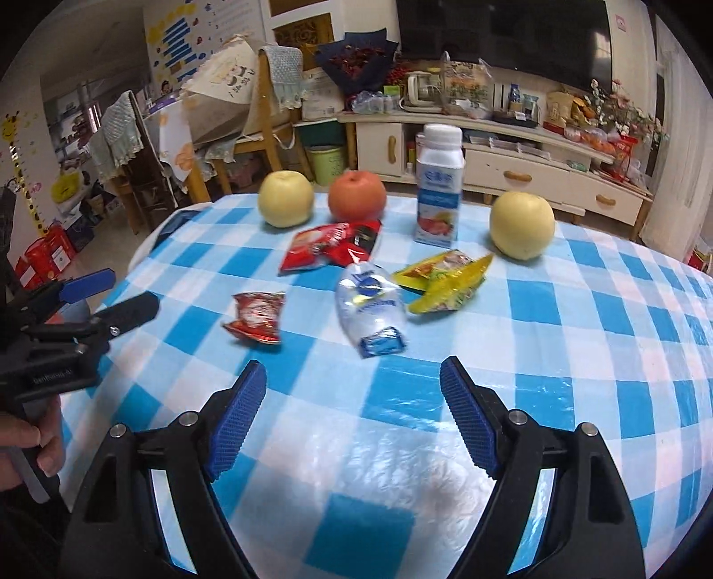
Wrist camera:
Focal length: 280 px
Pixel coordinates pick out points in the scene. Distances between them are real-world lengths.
distance the spot at pixel (x=264, y=106) to the spot at pixel (x=191, y=144): 0.43 m.
distance the spot at pixel (x=224, y=419) to the spot at pixel (x=377, y=478): 0.12 m.
distance the spot at pixel (x=275, y=271) to the spot at pixel (x=262, y=76): 1.22 m.
camera range to the spot at pixel (x=404, y=228): 0.34 m.
depth reading for the spot at pixel (x=377, y=478): 0.14 m.
depth of the spot at pixel (x=224, y=419): 0.07 m.
depth to the spot at pixel (x=275, y=271): 0.30 m.
